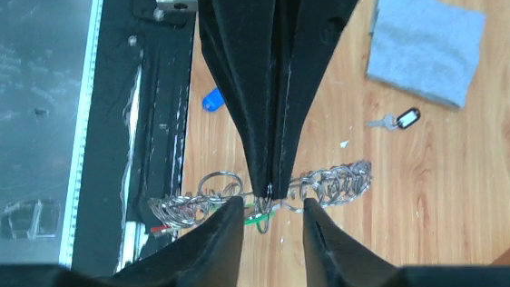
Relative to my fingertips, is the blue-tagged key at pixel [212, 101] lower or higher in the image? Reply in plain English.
The blue-tagged key at pixel [212, 101] is higher in the image.
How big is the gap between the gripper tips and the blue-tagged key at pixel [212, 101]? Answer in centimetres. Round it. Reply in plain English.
From the fingertips, the distance to the blue-tagged key at pixel [212, 101] comes to 35 centimeters.
